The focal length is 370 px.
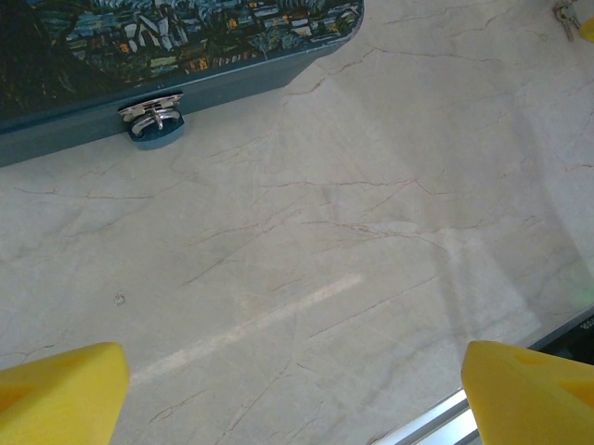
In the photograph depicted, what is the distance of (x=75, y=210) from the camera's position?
17.8cm

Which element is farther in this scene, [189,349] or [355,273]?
[355,273]

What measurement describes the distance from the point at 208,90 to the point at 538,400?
0.145m

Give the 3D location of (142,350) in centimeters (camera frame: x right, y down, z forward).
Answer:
(-8.0, 6.8, 19.4)

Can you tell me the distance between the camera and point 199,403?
207mm

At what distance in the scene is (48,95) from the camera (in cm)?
10.7

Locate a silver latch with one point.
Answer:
(151,109)

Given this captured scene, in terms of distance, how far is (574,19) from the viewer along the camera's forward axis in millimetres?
273

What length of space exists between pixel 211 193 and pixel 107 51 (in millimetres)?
96

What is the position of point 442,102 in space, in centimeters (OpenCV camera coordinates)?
(10.1, -8.1, 24.2)

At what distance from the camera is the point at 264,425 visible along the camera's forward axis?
8.72 inches

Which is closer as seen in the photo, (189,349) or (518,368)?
(518,368)

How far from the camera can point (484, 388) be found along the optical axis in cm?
8.4

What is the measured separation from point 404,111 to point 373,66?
35 mm

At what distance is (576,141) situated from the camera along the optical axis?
0.941ft

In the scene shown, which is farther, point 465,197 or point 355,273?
point 465,197

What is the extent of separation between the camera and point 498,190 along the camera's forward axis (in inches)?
10.43

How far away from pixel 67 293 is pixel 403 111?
21.9 centimetres
